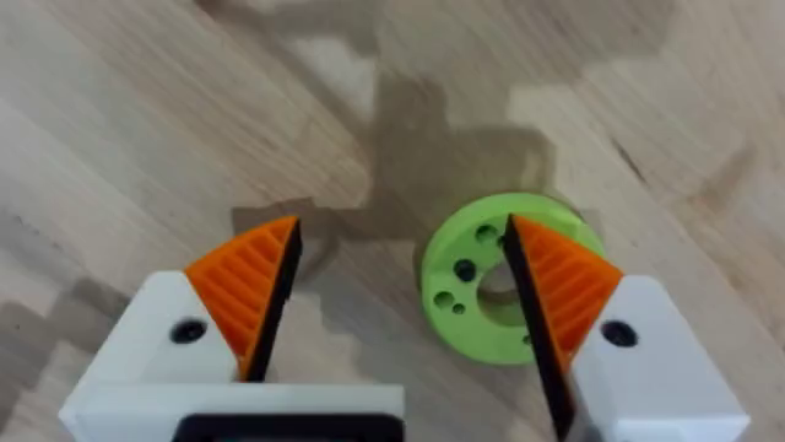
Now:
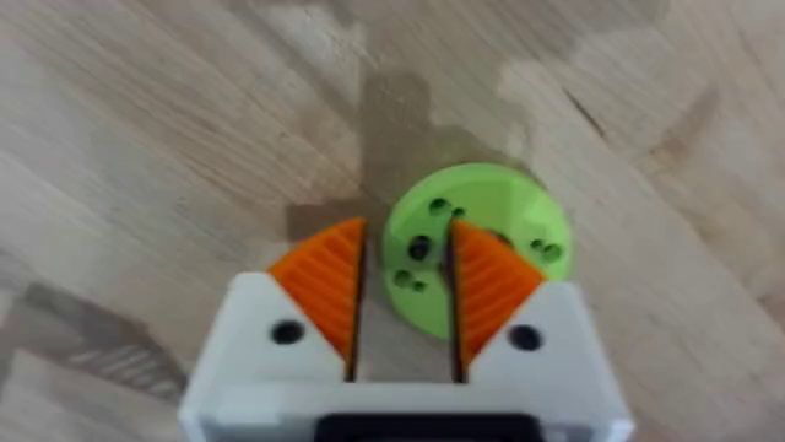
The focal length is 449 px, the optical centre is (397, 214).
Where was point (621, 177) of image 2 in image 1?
[657, 222]
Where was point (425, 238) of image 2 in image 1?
[468, 262]
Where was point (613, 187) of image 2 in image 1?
[649, 231]
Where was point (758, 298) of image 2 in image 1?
[783, 347]
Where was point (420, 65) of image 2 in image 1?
[475, 103]
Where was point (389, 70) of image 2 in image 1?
[445, 105]
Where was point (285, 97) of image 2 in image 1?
[345, 123]
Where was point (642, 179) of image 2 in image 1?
[677, 226]
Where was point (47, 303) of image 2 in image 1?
[93, 299]
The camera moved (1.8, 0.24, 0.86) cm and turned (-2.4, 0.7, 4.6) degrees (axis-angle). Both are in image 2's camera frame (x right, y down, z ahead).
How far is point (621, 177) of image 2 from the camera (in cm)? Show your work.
In image 1: (657, 222)
Lens distortion: small
With the camera's turn undone = (657, 222) rotated by (2.4, -0.7, -4.6) degrees = (649, 183)
Disparity in x = 649 - 621 = 28 px
Pixels from centre = 649 - 397 = 252 px
Depth = (focal length * move right - pixels from centre * move ahead) / disparity = (449 * 1.8 - 252 * 0.86) / 28 = (808.2 - 216.72) / 28 = 591.48 / 28 = 21.1 cm
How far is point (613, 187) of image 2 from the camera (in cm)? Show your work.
In image 1: (649, 231)
Lens distortion: small
With the camera's turn undone = (649, 231) rotated by (2.4, -0.7, -4.6) degrees = (642, 192)
Disparity in x = 642 - 613 = 29 px
Pixels from centre = 642 - 397 = 245 px
Depth = (focal length * move right - pixels from centre * move ahead) / disparity = (449 * 1.8 - 245 * 0.86) / 29 = (808.2 - 210.7) / 29 = 597.5 / 29 = 20.6 cm
